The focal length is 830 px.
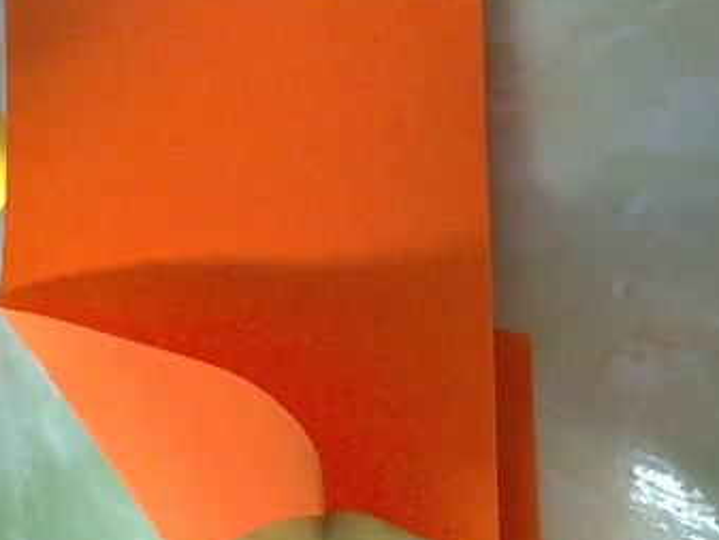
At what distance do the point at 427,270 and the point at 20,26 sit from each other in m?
0.104

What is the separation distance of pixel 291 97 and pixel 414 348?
4.3cm

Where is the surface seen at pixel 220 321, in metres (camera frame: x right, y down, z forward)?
(-0.024, 0.009, 0.140)

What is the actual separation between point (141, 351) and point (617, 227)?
0.295ft

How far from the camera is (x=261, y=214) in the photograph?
0.133 m

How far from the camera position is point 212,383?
0.144 metres

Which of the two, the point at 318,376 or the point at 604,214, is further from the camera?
the point at 318,376

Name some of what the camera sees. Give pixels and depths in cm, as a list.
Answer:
- paper [263,39]: 12.9 cm

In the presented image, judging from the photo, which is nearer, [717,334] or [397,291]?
[717,334]

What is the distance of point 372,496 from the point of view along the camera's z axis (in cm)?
12.7

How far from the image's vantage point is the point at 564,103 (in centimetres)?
10.3

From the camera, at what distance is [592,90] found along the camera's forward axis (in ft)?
0.330

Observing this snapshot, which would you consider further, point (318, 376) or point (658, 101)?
point (318, 376)

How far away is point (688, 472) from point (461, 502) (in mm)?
31

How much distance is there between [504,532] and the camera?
0.122 meters

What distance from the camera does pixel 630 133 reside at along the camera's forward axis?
9.9 cm

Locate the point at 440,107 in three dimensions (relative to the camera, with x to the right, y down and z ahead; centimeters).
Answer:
(1.1, -2.2, 11.3)

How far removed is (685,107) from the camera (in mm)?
94
